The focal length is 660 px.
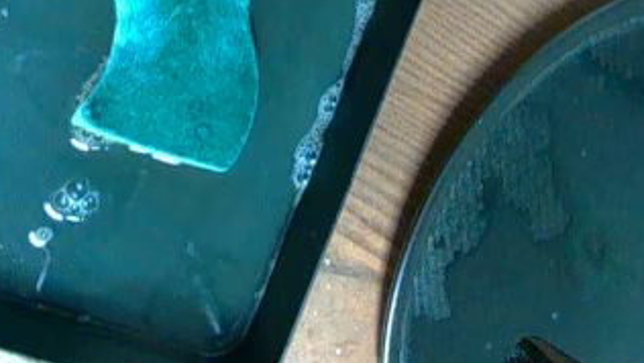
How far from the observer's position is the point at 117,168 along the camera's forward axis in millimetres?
276

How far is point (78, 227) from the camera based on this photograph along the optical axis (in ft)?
0.907

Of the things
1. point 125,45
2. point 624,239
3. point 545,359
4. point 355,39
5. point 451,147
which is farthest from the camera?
point 624,239

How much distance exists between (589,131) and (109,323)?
244 millimetres

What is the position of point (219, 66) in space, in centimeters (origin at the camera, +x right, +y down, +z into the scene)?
(-4.1, -4.6, 25.7)

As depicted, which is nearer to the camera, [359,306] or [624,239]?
[359,306]

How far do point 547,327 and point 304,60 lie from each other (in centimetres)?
18.3

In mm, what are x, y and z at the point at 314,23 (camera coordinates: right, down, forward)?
(-4, -70, 289)

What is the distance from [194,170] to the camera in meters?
0.286

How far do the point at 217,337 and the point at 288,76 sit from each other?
0.403 ft

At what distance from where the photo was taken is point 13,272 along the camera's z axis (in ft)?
0.892

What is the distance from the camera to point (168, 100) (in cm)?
25.1

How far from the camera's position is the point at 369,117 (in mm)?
286

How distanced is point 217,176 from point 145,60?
0.212 feet

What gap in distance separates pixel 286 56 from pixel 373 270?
10.9 cm

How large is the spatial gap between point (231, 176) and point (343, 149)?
0.166ft

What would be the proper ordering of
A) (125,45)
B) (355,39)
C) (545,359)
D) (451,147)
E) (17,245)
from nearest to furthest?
(545,359) < (125,45) < (17,245) < (355,39) < (451,147)

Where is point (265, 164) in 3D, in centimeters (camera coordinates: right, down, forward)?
(-2.6, -0.8, 29.5)

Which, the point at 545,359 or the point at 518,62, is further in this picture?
the point at 518,62

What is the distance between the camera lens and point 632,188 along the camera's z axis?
0.350 meters

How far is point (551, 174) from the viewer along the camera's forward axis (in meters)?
0.335

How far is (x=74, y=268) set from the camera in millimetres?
279

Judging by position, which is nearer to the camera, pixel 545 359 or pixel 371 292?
pixel 545 359
